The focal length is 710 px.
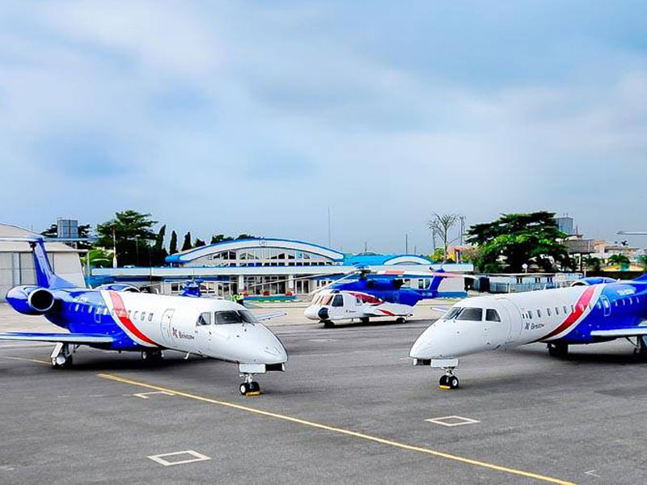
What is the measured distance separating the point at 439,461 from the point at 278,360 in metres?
6.97

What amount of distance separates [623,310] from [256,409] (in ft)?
52.7

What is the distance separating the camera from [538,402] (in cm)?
1803

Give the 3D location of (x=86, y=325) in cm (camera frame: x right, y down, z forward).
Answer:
(-886, 310, 2658)

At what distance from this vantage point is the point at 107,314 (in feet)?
83.9

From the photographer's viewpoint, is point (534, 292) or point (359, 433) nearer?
point (359, 433)

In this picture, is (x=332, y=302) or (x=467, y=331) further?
(x=332, y=302)

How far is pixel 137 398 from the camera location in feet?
63.7

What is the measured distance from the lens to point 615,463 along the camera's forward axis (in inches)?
486

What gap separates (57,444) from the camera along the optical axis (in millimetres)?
14227

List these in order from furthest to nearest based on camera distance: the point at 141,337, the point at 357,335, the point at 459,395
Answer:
the point at 357,335, the point at 141,337, the point at 459,395

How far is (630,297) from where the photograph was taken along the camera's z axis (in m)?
27.1

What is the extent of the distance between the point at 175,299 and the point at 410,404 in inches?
364

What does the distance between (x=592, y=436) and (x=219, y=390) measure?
10304 millimetres

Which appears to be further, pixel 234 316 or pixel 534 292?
pixel 534 292

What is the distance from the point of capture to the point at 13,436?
49.2 ft

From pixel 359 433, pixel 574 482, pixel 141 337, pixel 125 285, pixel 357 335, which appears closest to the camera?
pixel 574 482

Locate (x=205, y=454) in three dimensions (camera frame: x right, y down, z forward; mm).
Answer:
(-2194, 3931, 13180)

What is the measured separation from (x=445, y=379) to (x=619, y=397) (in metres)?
4.59

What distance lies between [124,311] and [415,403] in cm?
1167

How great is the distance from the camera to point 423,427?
15258 millimetres

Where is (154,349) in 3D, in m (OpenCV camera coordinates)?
(-5.79, 3.66, 24.33)

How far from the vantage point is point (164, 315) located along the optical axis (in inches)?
895
